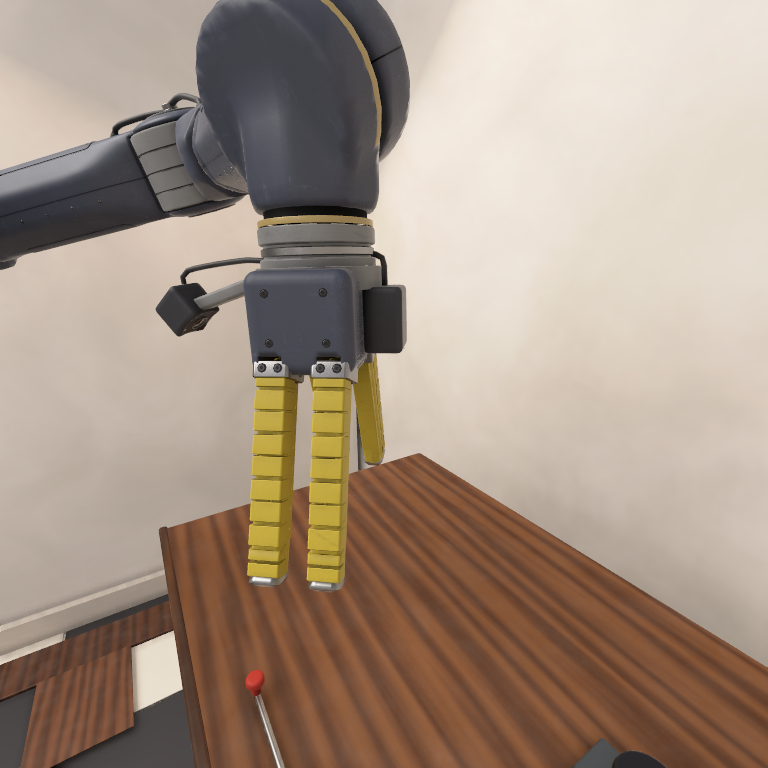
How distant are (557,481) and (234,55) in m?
1.07

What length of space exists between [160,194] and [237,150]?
1.035 feet

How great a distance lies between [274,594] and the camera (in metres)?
0.60

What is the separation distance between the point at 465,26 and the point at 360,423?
123.4 cm

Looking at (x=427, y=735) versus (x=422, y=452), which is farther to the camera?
(x=422, y=452)

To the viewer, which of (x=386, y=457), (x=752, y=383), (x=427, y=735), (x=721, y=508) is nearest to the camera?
(x=427, y=735)

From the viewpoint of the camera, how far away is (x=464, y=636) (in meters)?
0.53

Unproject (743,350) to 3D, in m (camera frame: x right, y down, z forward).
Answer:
(0.594, -0.055, 0.681)

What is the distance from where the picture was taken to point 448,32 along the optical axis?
111.2 centimetres

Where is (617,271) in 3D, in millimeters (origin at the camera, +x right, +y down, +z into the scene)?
(472, -228, 834)

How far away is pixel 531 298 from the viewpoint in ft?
3.35

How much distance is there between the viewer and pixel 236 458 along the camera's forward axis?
5.479 ft

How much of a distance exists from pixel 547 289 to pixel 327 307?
0.91m

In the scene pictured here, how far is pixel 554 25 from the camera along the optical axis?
864mm

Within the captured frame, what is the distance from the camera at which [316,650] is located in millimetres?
516

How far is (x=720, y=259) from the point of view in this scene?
2.258 ft

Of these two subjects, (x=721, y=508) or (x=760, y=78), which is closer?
(x=760, y=78)

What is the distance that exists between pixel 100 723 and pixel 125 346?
1098 millimetres

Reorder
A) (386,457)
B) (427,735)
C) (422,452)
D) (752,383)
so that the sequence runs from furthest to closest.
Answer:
(386,457) → (422,452) → (752,383) → (427,735)

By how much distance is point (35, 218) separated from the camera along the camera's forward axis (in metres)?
0.48

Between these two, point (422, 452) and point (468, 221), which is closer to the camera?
point (468, 221)

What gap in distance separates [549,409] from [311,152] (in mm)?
965

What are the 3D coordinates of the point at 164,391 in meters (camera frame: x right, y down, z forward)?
(-0.784, 0.027, 1.472)
